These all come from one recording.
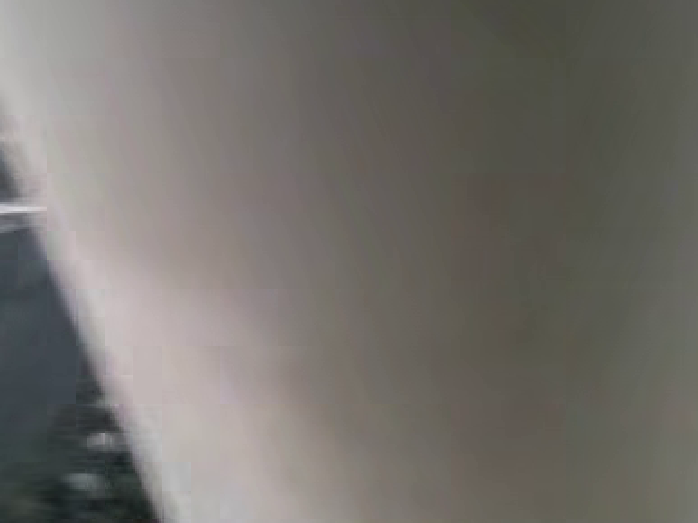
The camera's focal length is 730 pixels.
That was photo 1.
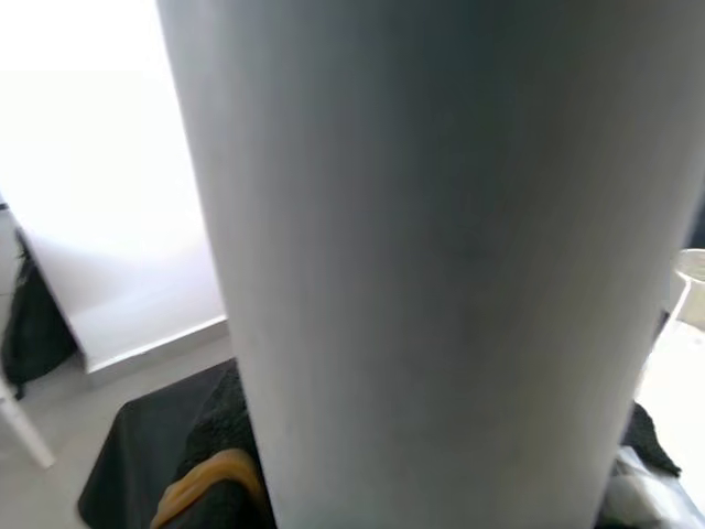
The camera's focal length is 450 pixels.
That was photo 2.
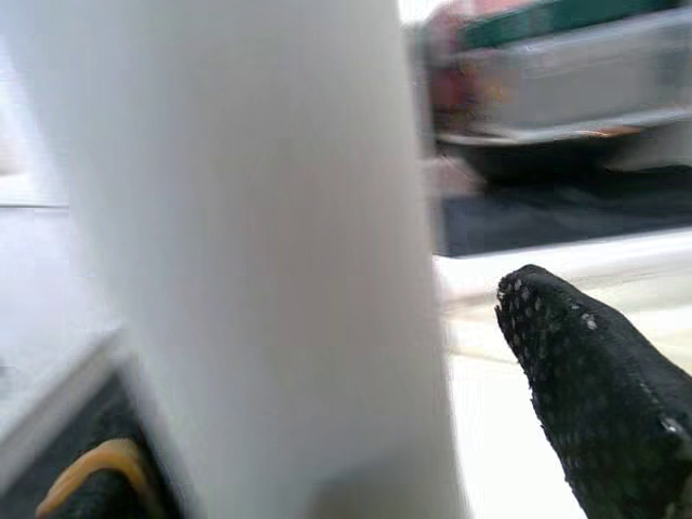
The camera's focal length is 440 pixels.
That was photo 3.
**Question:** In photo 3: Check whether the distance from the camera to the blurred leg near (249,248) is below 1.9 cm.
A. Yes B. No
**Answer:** B

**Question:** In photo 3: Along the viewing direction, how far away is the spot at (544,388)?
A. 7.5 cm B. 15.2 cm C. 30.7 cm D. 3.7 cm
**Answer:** A

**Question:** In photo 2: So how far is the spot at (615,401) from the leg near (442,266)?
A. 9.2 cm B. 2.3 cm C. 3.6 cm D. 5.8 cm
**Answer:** C

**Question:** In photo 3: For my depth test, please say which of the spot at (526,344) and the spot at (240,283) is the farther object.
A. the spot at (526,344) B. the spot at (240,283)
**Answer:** A

